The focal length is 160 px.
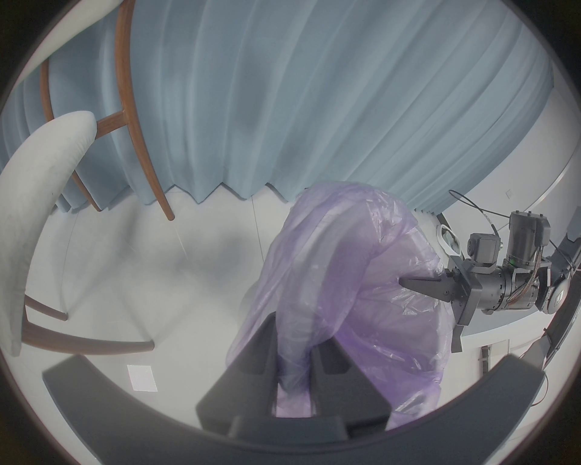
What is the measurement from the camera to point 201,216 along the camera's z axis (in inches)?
21.05

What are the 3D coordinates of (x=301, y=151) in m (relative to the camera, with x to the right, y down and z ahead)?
(0.039, -0.276, 0.498)

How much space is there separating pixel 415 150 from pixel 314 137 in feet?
1.832

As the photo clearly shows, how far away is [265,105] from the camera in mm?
304

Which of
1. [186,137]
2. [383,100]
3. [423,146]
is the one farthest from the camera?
[423,146]

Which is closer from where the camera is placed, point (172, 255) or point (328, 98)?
point (328, 98)

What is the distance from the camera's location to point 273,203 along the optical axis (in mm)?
697

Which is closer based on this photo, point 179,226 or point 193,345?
point 193,345

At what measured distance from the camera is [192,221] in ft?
1.678

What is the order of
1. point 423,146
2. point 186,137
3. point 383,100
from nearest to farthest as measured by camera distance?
point 186,137, point 383,100, point 423,146

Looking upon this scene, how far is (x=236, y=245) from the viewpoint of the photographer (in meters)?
0.531

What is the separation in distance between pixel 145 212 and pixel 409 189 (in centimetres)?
143.4

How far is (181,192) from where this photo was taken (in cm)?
55.2

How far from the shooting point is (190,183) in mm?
462

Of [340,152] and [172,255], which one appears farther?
[340,152]

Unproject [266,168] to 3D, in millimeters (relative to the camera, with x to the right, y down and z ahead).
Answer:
(-87, -238, 553)

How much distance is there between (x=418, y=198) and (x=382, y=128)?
91.1 cm

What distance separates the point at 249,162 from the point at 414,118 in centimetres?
64.6

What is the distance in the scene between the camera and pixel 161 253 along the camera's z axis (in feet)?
1.371

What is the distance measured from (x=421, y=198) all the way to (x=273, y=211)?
3.975 feet

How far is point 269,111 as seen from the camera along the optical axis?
0.321m

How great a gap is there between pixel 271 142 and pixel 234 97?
0.170 meters

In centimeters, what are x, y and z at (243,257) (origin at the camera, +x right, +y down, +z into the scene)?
(-15.8, 8.3, 51.9)
